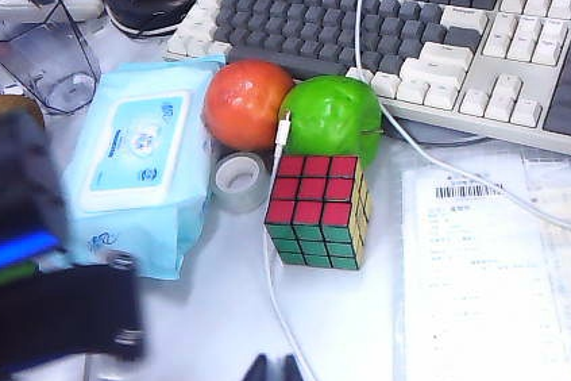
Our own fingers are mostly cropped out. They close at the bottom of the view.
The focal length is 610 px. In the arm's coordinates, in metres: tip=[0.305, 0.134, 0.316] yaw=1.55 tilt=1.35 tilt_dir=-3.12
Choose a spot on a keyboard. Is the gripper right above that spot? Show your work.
Keyboard: pixel (459, 52)
Spot straight below the gripper: below the image
Offset right in the image: about 0.062 m
Offset up in the image: about 0.355 m
Image right, in the arm's axes = (cos(yaw), sin(yaw)) = (cos(1.55), sin(1.55)) = (0.021, 1.000)
Image up, in the arm's axes = (-sin(yaw), cos(yaw)) = (-1.000, 0.021)
Move = offset right * image right + offset up * image up = 0.062 * (0.021, 1.000) + 0.355 * (-1.000, 0.021) = (-0.354, 0.069) m
Goal = tip + move = (0.305, 0.134) + (-0.354, 0.069) = (-0.049, 0.203) m
Length of the move = sqrt((-0.354)^2 + 0.069^2) = 0.361 m
Lined up (within 0.02 m)? 0.361 >= 0.02, so no
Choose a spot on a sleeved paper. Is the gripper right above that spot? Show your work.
Sleeved paper: pixel (540, 304)
Spot straight below the gripper: below the image
Offset right in the image: about 0.083 m
Offset up in the image: about 0.155 m
Image right, in the arm's axes = (cos(yaw), sin(yaw)) = (cos(1.55), sin(1.55)) = (0.021, 1.000)
Image up, in the arm's axes = (-sin(yaw), cos(yaw)) = (-1.000, 0.021)
Move = offset right * image right + offset up * image up = 0.083 * (0.021, 1.000) + 0.155 * (-1.000, 0.021) = (-0.153, 0.086) m
Goal = tip + move = (0.305, 0.134) + (-0.153, 0.086) = (0.152, 0.220) m
Length of the move = sqrt((-0.153)^2 + 0.086^2) = 0.176 m
Lined up (within 0.02 m)? 0.176 >= 0.02, so no
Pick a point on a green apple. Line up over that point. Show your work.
Green apple: pixel (331, 118)
Spot straight below the gripper: below the image
Offset right in the image: about -0.038 m
Offset up in the image: about 0.274 m
Image right, in the arm's axes = (cos(yaw), sin(yaw)) = (cos(1.55), sin(1.55)) = (0.021, 1.000)
Image up, in the arm's axes = (-sin(yaw), cos(yaw)) = (-1.000, 0.021)
Move = offset right * image right + offset up * image up = -0.038 * (0.021, 1.000) + 0.274 * (-1.000, 0.021) = (-0.275, -0.032) m
Goal = tip + move = (0.305, 0.134) + (-0.275, -0.032) = (0.030, 0.102) m
Length of the move = sqrt((-0.275)^2 + (-0.032)^2) = 0.277 m
Lined up before the move (within 0.02 m)? 0.277 >= 0.02, so no
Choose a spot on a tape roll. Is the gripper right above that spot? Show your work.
Tape roll: pixel (240, 174)
Spot straight below the gripper: below the image
Offset right in the image: about -0.125 m
Offset up in the image: about 0.284 m
Image right, in the arm's axes = (cos(yaw), sin(yaw)) = (cos(1.55), sin(1.55)) = (0.021, 1.000)
Image up, in the arm's axes = (-sin(yaw), cos(yaw)) = (-1.000, 0.021)
Move = offset right * image right + offset up * image up = -0.125 * (0.021, 1.000) + 0.284 * (-1.000, 0.021) = (-0.287, -0.119) m
Goal = tip + move = (0.305, 0.134) + (-0.287, -0.119) = (0.018, 0.015) m
Length of the move = sqrt((-0.287)^2 + (-0.119)^2) = 0.311 m
Lined up (within 0.02 m)? 0.311 >= 0.02, so no
